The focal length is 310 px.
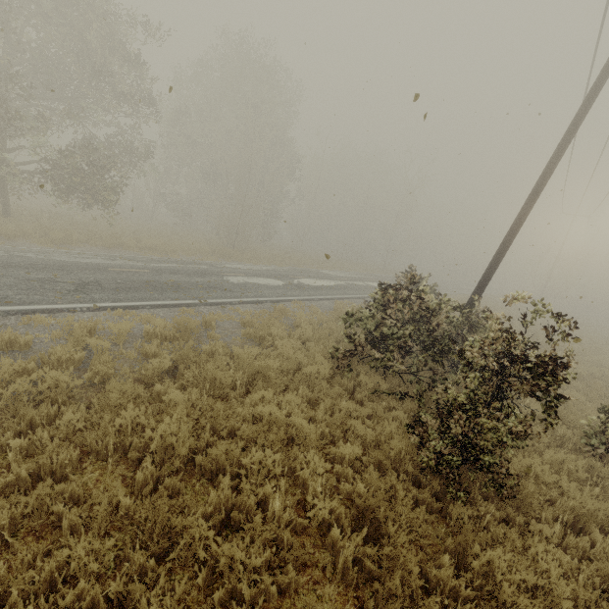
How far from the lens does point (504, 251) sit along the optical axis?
354 inches

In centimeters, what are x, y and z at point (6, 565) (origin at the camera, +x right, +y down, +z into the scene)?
(-279, 244, 293)

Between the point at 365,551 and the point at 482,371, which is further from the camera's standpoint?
the point at 482,371

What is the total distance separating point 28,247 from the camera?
532 inches

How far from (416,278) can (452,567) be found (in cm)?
550

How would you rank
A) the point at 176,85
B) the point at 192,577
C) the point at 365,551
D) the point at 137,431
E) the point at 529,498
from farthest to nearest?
the point at 176,85 → the point at 529,498 → the point at 137,431 → the point at 365,551 → the point at 192,577

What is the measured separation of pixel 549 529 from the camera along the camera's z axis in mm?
4437

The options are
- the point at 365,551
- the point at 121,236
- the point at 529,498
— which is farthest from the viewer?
the point at 121,236

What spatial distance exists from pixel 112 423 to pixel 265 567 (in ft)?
9.26

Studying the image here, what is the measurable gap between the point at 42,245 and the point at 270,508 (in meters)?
16.3

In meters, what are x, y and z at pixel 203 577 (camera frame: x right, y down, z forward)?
(-1.01, 2.74, 3.14)

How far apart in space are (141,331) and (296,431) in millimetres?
5045

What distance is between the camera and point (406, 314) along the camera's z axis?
789cm

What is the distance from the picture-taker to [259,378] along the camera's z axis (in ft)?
22.3

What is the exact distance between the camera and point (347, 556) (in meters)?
3.50

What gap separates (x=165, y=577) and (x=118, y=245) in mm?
18839

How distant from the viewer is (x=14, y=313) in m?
7.31

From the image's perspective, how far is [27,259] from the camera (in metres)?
10.9

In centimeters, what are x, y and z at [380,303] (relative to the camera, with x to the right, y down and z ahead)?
(196, -3, 802)

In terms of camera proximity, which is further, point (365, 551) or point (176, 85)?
point (176, 85)

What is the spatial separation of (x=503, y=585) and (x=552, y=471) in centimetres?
299

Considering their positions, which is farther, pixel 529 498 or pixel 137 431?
pixel 529 498
